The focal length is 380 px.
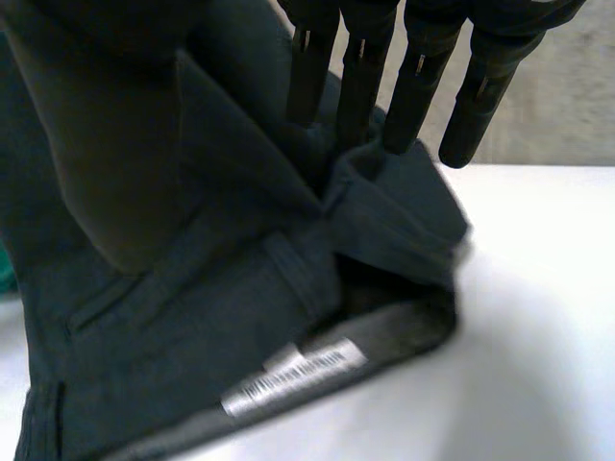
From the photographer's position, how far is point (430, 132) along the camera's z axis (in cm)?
57.6

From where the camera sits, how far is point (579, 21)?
43.1 cm

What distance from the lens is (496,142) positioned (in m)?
0.543
